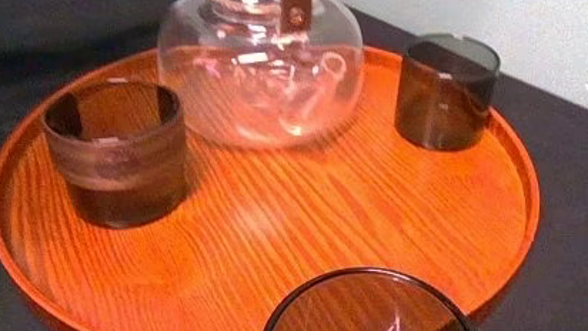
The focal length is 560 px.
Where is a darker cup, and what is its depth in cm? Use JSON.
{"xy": [140, 190], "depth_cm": 29.3}
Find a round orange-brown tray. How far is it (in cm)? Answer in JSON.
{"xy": [160, 298], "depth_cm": 27.3}
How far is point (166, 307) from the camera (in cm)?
26.9
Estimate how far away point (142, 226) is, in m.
0.312
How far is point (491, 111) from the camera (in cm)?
40.7
